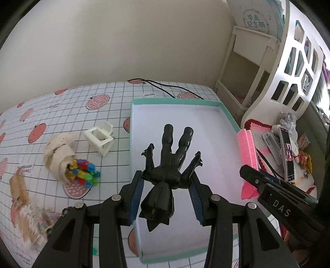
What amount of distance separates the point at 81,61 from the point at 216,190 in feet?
2.073

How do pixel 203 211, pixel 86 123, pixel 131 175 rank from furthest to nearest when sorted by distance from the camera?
pixel 86 123, pixel 131 175, pixel 203 211

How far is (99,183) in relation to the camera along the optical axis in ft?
0.565

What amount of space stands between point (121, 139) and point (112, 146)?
2.2 centimetres

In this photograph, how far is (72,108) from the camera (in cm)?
30.7

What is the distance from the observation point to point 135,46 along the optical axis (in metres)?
0.354

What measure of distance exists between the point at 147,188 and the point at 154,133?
10.5 cm

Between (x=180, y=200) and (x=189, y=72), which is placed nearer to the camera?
(x=180, y=200)

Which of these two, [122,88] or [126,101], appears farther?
[122,88]

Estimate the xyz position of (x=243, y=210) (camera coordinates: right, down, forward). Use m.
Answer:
(0.051, 0.044, 0.060)

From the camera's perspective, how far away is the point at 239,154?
7.77 inches

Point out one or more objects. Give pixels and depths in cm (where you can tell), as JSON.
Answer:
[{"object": "small white clip", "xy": [100, 138]}, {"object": "cable", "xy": [166, 85]}, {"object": "checked cloth", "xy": [61, 115], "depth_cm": 29.0}, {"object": "tray", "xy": [206, 105], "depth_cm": 27.8}, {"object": "pouch", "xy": [60, 152]}]

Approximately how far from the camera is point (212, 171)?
0.589 feet

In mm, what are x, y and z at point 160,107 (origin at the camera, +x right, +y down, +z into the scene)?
(-6, -79, 284)

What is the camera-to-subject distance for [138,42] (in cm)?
34.2

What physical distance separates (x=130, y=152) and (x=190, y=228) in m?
0.149

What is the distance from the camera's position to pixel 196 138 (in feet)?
0.726

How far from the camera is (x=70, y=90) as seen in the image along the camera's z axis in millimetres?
395
